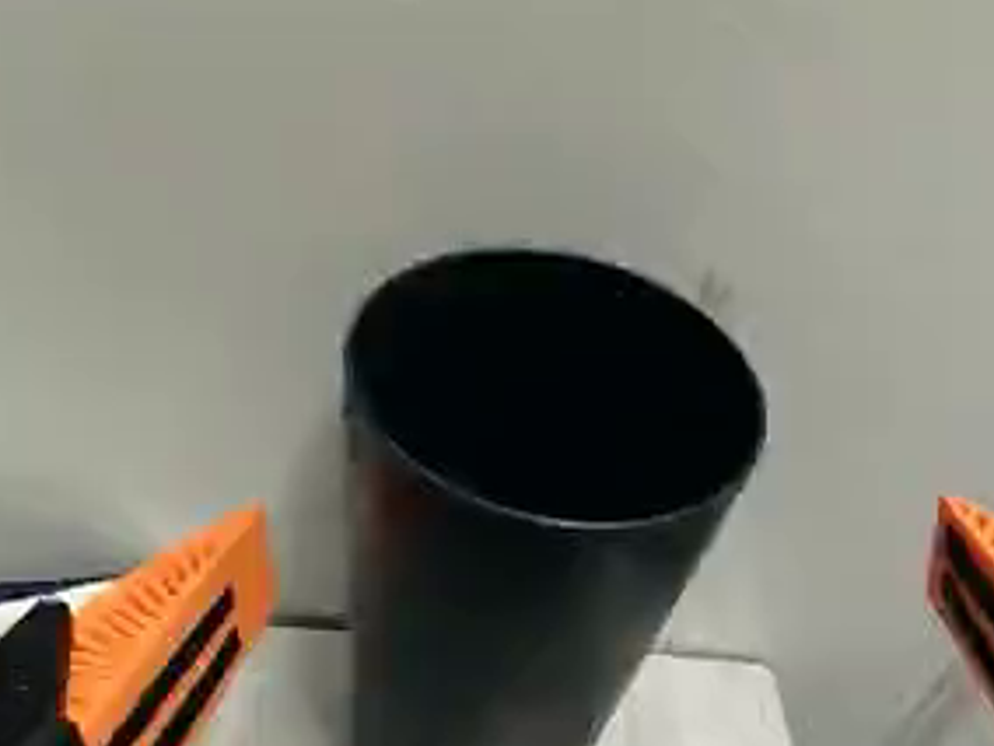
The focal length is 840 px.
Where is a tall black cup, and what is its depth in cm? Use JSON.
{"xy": [554, 422], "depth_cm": 23.2}
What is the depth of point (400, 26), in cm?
18.5
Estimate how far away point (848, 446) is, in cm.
26.7
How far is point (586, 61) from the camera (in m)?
0.191
